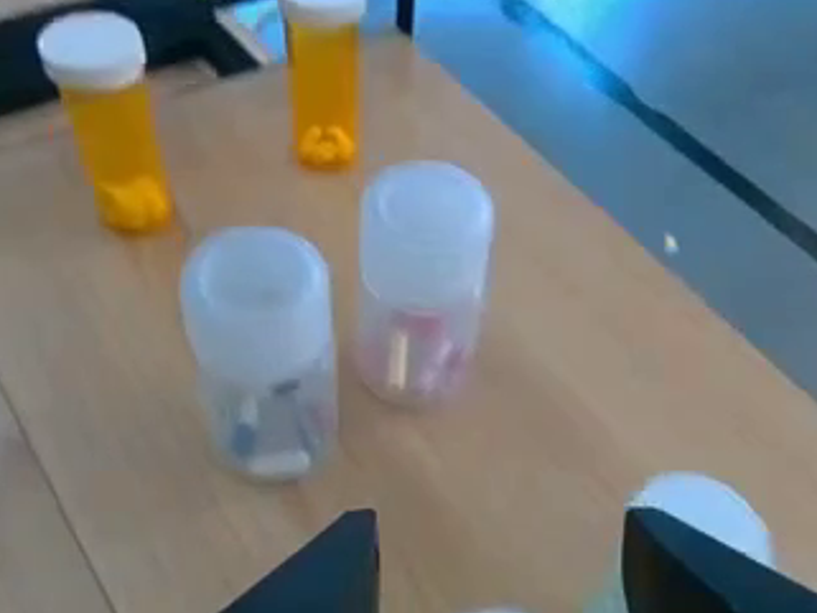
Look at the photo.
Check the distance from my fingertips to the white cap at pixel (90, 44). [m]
Approximately 0.188 metres.
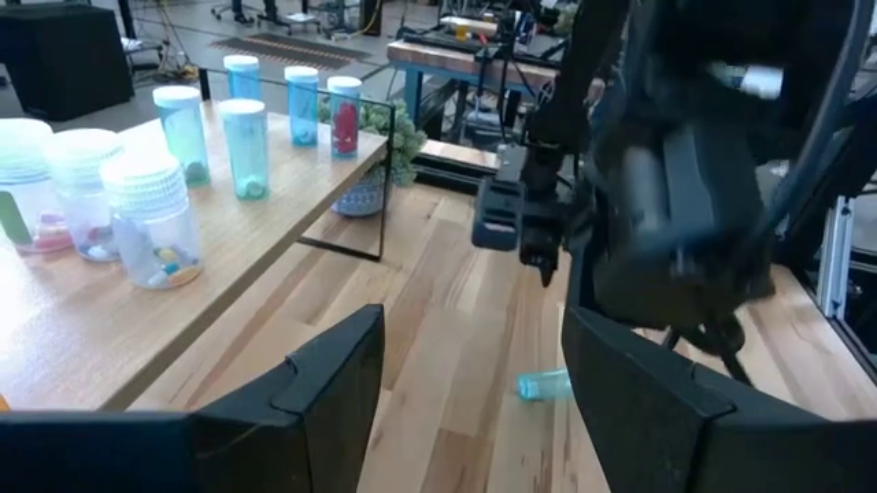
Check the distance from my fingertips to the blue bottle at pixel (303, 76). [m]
Approximately 0.322 metres.
